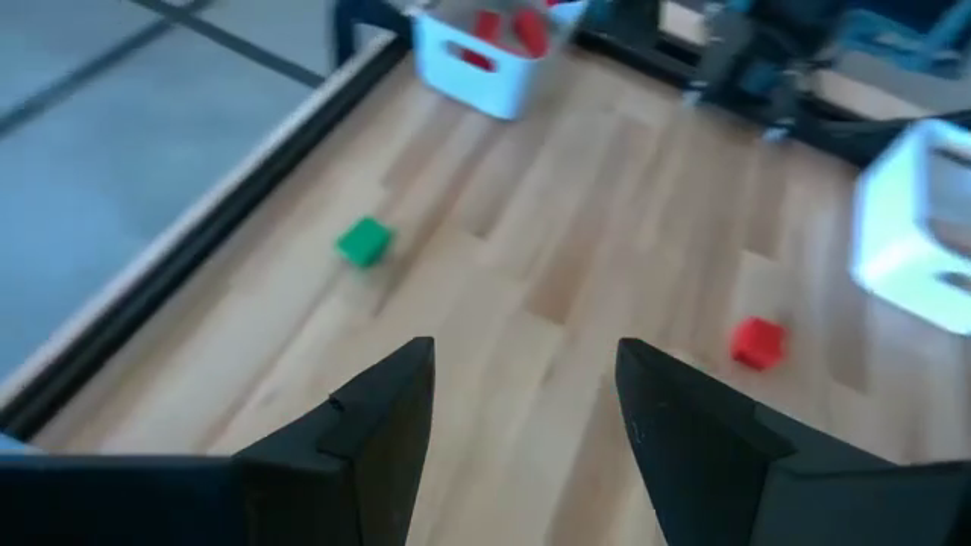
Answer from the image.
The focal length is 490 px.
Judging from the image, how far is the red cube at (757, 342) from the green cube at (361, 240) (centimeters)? 33 centimeters
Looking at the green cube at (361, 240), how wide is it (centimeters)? 4 centimeters
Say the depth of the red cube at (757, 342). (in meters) 0.40 meters
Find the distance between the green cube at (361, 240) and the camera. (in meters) 0.40 meters
